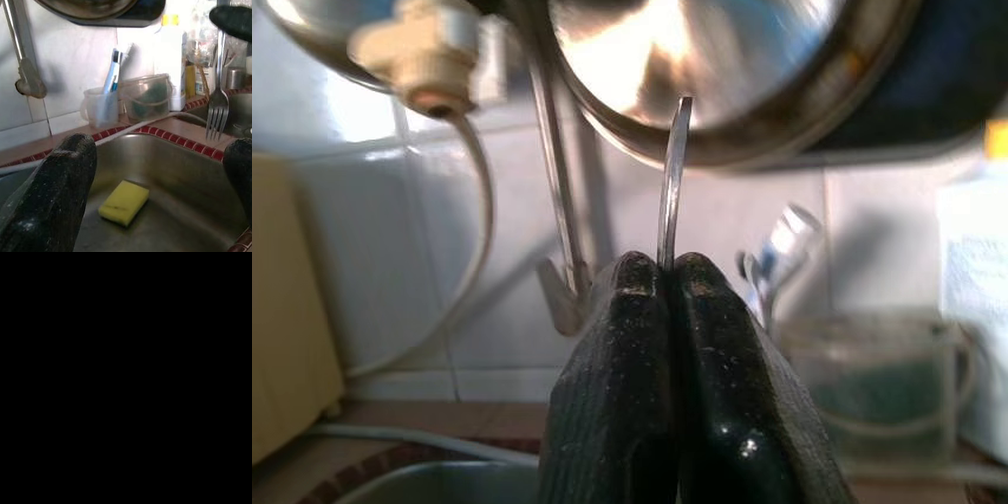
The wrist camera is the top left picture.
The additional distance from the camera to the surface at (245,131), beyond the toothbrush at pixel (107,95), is 8.6 inches.
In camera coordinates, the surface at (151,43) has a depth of 22.9 inches.
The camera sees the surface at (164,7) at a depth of 22.0 inches.
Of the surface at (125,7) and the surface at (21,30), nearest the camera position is the surface at (21,30).
